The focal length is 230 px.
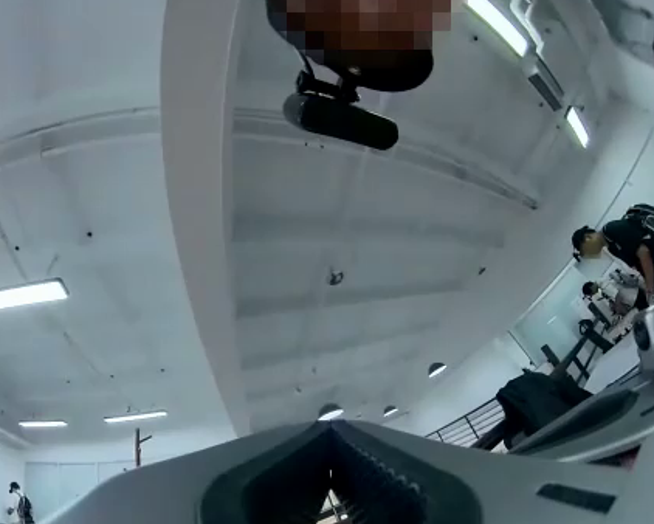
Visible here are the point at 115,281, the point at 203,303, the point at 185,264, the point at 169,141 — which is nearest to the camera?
the point at 169,141

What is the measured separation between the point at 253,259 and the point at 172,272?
1.033m

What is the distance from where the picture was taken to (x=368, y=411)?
21.490ft

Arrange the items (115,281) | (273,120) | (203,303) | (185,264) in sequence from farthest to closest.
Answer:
1. (115,281)
2. (273,120)
3. (203,303)
4. (185,264)

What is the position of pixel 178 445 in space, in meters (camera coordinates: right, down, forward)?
(-3.070, 3.556, 3.331)

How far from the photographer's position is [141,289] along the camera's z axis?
8.318 feet

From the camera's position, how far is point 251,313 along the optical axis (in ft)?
10.816

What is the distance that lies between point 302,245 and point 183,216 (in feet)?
6.813

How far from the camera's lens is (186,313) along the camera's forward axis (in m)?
3.062

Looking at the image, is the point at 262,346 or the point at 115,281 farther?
the point at 262,346

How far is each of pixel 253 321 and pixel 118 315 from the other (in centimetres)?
196.7

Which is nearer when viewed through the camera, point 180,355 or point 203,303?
point 203,303

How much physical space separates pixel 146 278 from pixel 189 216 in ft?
7.736

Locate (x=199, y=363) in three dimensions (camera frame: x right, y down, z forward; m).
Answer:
(-2.421, 1.815, 3.774)

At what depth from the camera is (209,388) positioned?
4.280 metres

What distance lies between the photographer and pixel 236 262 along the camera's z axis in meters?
2.724

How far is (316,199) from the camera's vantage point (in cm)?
259.9

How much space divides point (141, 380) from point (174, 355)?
1084 mm

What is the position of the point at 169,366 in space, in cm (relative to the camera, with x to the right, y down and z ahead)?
(-291.0, 179.5, 351.6)

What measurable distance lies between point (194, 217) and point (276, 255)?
1.990 metres

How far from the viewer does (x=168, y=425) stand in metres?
3.549

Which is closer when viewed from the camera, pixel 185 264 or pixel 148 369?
pixel 185 264

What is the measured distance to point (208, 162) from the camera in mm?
784
